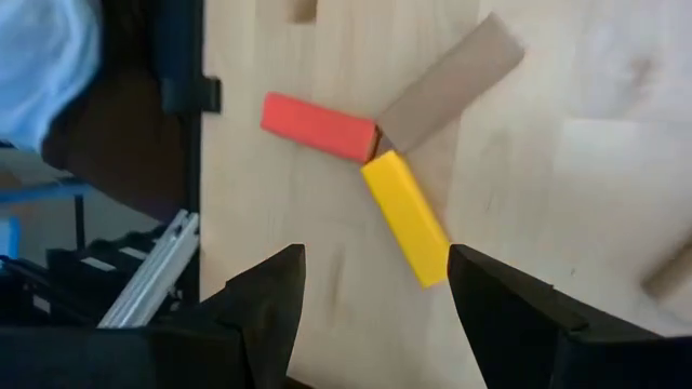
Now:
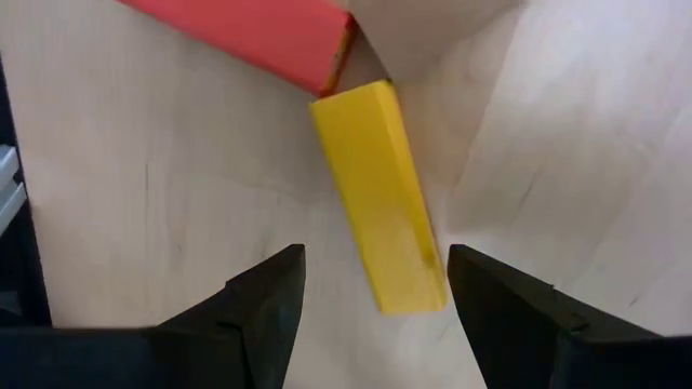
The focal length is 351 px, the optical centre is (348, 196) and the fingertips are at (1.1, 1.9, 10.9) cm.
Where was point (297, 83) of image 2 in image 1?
[351, 159]
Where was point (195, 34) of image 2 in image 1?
[302, 143]
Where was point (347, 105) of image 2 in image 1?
[377, 166]
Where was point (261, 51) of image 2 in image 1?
[333, 145]
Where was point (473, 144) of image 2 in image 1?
[451, 182]
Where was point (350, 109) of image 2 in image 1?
[380, 168]
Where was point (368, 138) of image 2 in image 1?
[391, 182]
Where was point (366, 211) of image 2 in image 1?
[401, 225]
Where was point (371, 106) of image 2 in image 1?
[389, 165]
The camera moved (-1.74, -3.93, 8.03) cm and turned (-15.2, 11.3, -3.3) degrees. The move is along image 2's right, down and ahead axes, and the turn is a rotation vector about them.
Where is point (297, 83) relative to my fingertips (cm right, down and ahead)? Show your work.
Same point in image 1: (351, 159)
Lens distortion: small
Without the rotation = (351, 159) rotated by (15.2, -11.3, 3.3) degrees = (284, 56)
Parallax in y = 56 - 83 = -27 px
Pixels from centre = 56 - 196 = -140 px
Depth = (focal length * move down - pixels from centre * move ahead) / parallax = (351 * (-3.93) - (-140) * 8.03) / (-27) = (-1379.43 - (-1124.2)) / (-27) = -255.23 / (-27) = 9.5 cm
Right of the camera = (x - centre x) * depth / focal length = (297 - 348) * 9.5 / 351 = -1.4 cm
Down from the camera = (y - centre y) * depth / focal length = (83 - 196) * 9.5 / 351 = -3.1 cm
Offset = (right, down, depth) - fingertips = (-1.4, -3.1, 9.5) - (1.1, 1.9, 10.9) = (-2.5, -5.0, -1.4) cm
Between the fingers? no
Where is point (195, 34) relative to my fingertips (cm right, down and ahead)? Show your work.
Same point in image 1: (302, 143)
Lens distortion: small
Without the rotation = (302, 143) rotated by (15.2, -11.3, 3.3) degrees = (228, 30)
Parallax in x = 228 - 195 = 33 px
Pixels from centre = 228 - 348 = -120 px
Depth = (focal length * move right - pixels from centre * move ahead) / parallax = (351 * (-1.74) - (-120) * 8.03) / 33 = (-610.74 - (-963.6)) / 33 = 352.86 / 33 = 10.7 cm
Right of the camera = (x - centre x) * depth / focal length = (195 - 348) * 10.7 / 351 = -4.7 cm
Down from the camera = (y - centre y) * depth / focal length = (34 - 196) * 10.7 / 351 = -4.9 cm
Offset = (right, down, depth) - fingertips = (-4.7, -4.9, 10.7) - (1.1, 1.9, 10.9) = (-5.8, -6.8, -0.2) cm
Between the fingers? no
